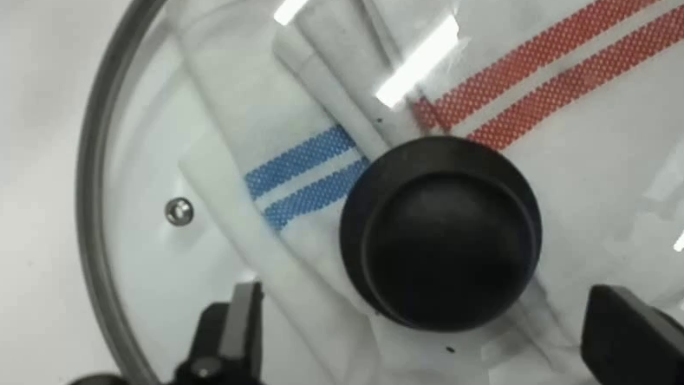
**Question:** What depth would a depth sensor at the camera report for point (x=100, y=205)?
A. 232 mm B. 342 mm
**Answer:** A

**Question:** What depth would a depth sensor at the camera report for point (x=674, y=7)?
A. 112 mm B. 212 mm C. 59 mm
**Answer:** B

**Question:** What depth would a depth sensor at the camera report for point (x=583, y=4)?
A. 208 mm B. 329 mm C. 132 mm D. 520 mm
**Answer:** A

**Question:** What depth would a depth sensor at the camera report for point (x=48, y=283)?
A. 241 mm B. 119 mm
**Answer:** A

